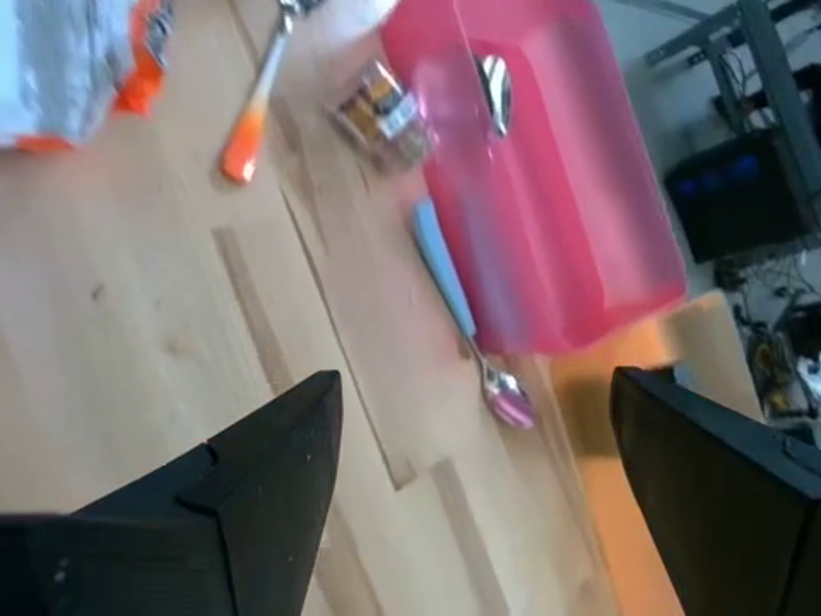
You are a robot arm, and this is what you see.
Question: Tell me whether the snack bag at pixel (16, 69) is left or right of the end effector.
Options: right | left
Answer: left

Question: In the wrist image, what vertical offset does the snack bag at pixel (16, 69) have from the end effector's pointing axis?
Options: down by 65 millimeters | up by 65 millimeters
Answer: up by 65 millimeters

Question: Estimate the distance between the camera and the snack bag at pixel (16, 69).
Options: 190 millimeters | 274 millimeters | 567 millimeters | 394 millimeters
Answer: 190 millimeters

